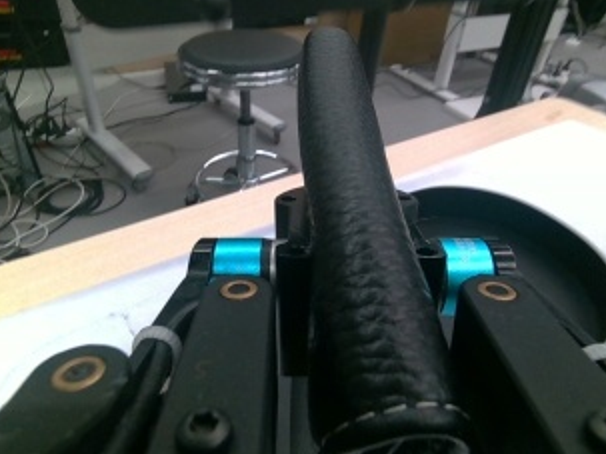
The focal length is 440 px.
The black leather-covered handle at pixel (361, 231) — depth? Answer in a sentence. It's 0.09 meters away.
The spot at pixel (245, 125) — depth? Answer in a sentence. It's 1.17 meters away.
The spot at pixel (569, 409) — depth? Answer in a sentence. It's 0.05 meters away.
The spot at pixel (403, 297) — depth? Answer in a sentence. It's 0.08 meters away.
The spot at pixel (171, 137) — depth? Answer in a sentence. It's 1.74 meters away.
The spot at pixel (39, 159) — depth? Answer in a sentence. It's 1.54 meters away.
